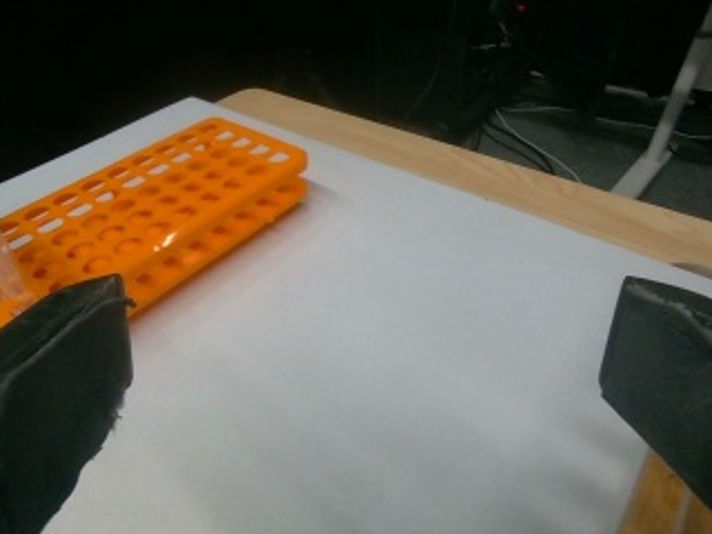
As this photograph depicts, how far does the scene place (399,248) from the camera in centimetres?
36.1

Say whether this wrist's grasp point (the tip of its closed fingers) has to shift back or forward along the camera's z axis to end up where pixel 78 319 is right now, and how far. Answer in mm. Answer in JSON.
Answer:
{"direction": "back", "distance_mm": 49}

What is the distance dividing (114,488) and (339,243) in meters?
0.22

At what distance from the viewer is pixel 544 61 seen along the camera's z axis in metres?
1.87

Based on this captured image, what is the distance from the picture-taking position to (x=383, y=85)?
1545 millimetres

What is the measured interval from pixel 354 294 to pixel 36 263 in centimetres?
20.5

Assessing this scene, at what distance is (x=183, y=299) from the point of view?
0.33 meters

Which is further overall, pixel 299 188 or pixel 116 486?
pixel 299 188

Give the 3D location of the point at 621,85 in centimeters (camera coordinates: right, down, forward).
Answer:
(97.9, -67.2, 186.6)

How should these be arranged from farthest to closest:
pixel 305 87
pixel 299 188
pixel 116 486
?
pixel 305 87 → pixel 299 188 → pixel 116 486

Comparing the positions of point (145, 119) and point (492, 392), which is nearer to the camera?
point (492, 392)

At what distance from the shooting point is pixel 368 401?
265 millimetres

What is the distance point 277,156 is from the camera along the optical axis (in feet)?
1.33

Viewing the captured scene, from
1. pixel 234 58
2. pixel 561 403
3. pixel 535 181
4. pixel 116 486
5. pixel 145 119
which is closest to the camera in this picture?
pixel 116 486

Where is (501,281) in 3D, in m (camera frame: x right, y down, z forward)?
(0.096, 0.010, 0.332)

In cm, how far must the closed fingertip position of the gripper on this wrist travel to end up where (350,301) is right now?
21.0

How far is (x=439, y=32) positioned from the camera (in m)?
1.42

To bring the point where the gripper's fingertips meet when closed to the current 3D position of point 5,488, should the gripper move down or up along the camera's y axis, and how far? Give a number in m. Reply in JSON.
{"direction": "down", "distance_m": 0.016}

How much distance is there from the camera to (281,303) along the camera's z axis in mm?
322

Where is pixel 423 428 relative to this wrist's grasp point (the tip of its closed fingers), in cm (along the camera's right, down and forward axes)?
(3.6, 7.5, 14.1)

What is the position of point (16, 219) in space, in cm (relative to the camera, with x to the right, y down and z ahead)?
(-24.0, -3.4, 32.0)

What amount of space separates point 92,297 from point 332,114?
54.5 cm

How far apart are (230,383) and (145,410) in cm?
4.9

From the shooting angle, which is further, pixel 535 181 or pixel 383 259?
pixel 535 181

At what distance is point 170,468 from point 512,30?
1970mm

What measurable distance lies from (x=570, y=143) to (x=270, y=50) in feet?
3.50

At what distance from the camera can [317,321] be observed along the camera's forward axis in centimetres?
31.0
